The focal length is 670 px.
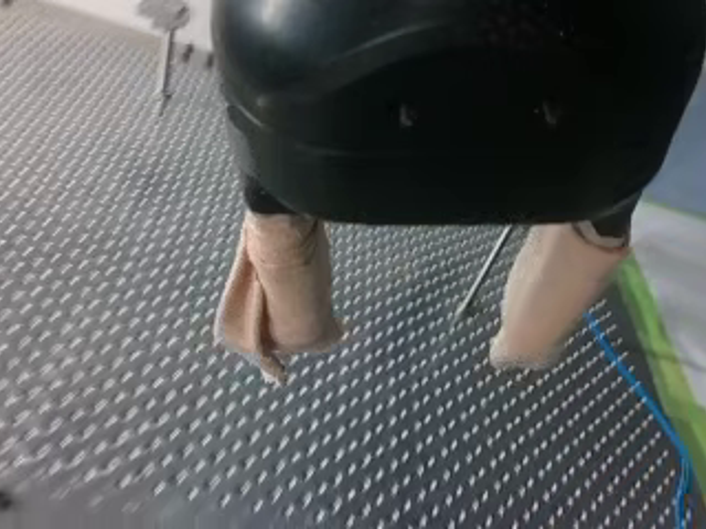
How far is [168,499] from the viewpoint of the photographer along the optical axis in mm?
400

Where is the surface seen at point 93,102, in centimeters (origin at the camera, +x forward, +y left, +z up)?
(71.5, 26.8, 16.8)

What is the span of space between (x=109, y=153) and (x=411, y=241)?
306 mm

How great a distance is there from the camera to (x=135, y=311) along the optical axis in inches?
19.98

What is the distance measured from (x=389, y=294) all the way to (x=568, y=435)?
19.7cm

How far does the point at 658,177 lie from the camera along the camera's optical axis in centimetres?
106.5

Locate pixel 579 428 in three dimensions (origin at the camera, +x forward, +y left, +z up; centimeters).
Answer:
(55.3, -19.0, -13.8)

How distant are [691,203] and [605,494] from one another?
0.684 meters

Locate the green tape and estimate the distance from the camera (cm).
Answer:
[693,424], 60.4 cm

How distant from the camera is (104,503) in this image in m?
0.388

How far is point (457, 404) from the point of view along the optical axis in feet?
1.747

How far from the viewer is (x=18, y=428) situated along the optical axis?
408 mm

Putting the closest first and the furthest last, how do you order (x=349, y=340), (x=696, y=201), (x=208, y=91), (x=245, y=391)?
(x=245, y=391) → (x=349, y=340) → (x=208, y=91) → (x=696, y=201)

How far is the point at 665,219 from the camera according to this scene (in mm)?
949

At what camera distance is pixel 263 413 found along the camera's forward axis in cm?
47.0

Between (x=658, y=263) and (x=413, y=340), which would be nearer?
(x=413, y=340)

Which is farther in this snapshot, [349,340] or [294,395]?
[349,340]

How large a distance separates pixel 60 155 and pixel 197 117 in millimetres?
171

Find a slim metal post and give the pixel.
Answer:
(482, 272)
